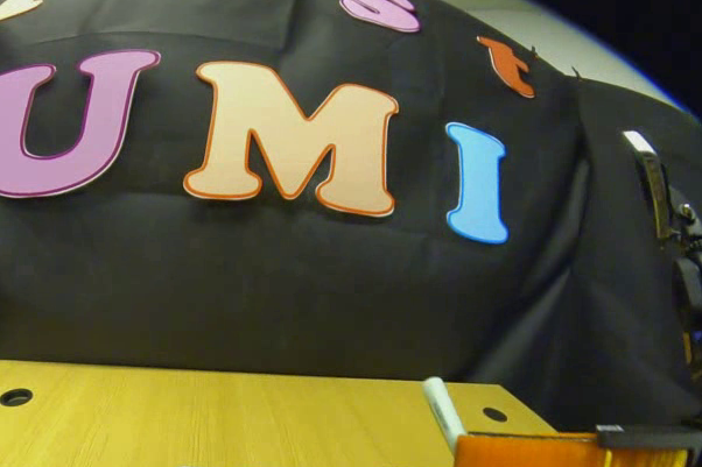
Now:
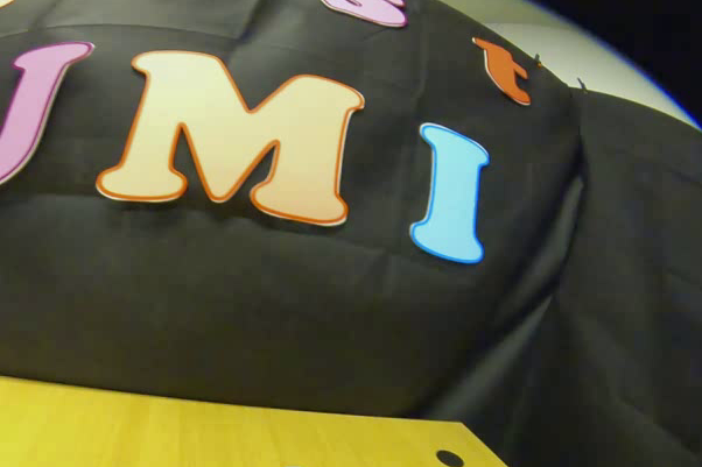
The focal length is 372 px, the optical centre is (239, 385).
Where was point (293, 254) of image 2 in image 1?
[353, 242]
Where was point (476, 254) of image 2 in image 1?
[502, 235]
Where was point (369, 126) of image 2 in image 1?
[403, 127]
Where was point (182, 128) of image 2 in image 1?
[252, 134]
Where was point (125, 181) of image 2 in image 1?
[208, 181]
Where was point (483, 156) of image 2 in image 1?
[500, 149]
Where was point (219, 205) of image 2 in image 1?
[290, 201]
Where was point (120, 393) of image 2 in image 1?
[205, 372]
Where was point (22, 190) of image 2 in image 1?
[104, 189]
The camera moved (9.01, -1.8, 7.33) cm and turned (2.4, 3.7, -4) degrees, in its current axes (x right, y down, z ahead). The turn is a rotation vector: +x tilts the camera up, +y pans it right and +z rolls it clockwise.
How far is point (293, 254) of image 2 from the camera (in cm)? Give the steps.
Match in image 1: (353, 242)
Lens distortion: too large to triangulate
Depth: about 48.7 cm
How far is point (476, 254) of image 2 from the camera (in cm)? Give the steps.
Match in image 1: (502, 235)
Lens distortion: too large to triangulate
Depth: about 49.9 cm
